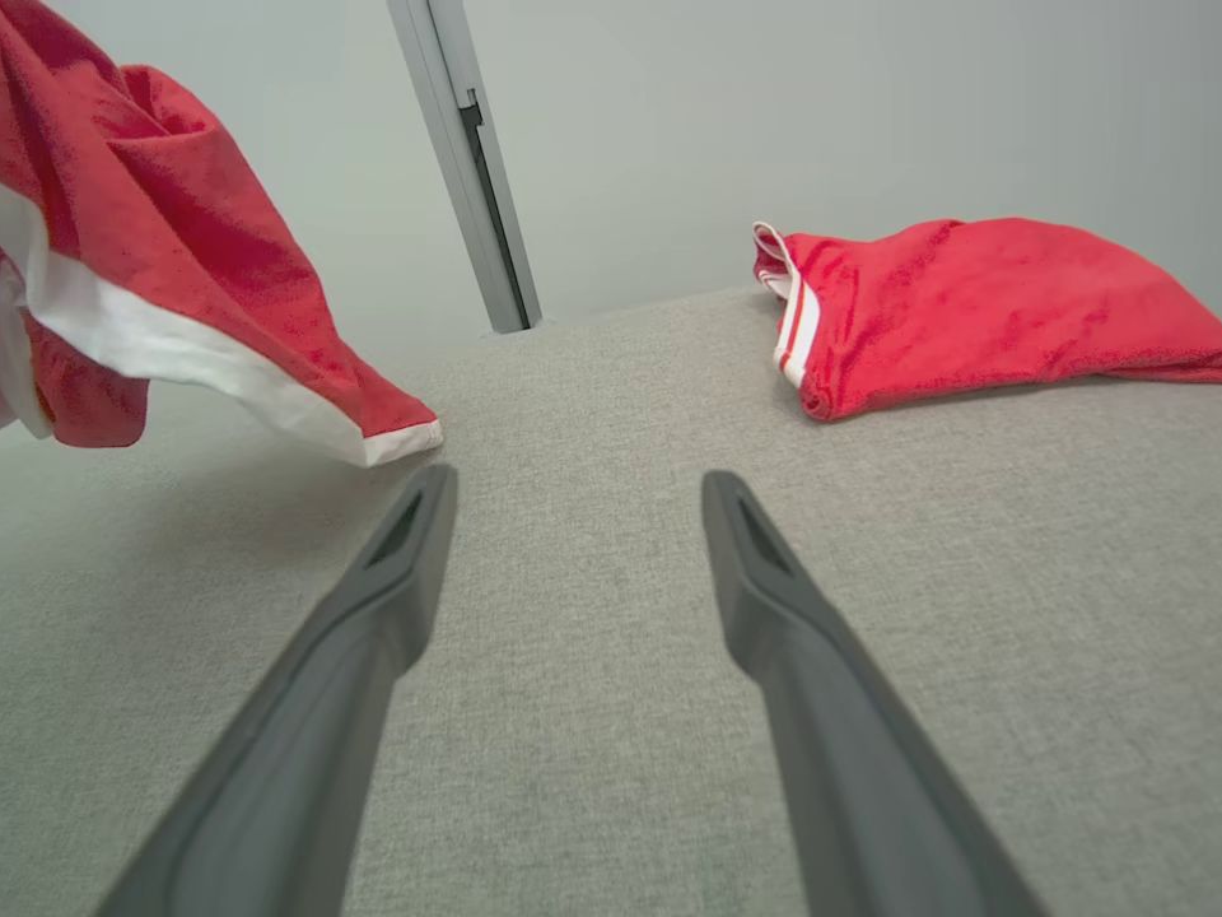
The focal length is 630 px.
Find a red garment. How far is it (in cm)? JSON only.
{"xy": [954, 307], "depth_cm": 31.7}
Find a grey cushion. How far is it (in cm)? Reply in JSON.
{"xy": [1095, 549], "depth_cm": 21.5}
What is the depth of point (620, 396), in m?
0.347
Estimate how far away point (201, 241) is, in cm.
22.4
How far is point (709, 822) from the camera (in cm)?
17.1
